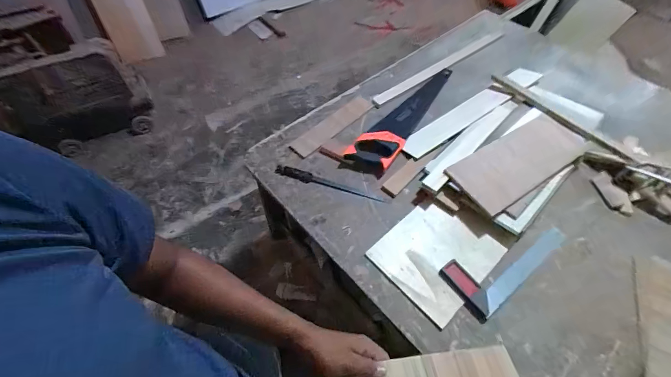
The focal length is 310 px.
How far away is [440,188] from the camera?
756 millimetres

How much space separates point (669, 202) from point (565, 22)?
1.214 meters

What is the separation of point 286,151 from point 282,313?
526 mm

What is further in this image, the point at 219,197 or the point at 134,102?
the point at 134,102

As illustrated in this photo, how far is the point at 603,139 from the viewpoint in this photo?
0.876m

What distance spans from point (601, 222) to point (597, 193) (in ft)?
0.268

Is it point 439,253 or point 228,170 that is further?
point 228,170

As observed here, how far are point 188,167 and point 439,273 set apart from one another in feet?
6.283

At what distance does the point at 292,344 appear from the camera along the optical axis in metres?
0.460

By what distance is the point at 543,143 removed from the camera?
2.703 feet

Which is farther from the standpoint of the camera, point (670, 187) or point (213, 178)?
point (213, 178)

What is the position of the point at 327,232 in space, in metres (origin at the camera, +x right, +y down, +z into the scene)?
(-0.019, 0.104, 0.736)

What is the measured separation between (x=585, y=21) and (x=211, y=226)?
2228 mm

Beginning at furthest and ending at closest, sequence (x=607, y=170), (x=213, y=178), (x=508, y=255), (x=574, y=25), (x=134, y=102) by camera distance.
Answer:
1. (x=134, y=102)
2. (x=213, y=178)
3. (x=574, y=25)
4. (x=607, y=170)
5. (x=508, y=255)

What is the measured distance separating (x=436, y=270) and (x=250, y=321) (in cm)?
41.6

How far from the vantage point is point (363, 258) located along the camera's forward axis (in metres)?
0.690

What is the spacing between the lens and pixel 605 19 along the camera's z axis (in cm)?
146.5

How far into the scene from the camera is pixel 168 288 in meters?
0.430

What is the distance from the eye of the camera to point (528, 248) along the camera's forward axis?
2.302ft

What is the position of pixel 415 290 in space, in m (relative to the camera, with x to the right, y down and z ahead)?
(0.171, 0.217, 0.661)

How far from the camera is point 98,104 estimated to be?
2.152 m

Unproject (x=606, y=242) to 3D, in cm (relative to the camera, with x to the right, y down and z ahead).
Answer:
(64.1, 12.7, 73.1)

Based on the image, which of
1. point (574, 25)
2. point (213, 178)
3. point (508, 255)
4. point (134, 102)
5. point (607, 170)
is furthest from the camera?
point (134, 102)
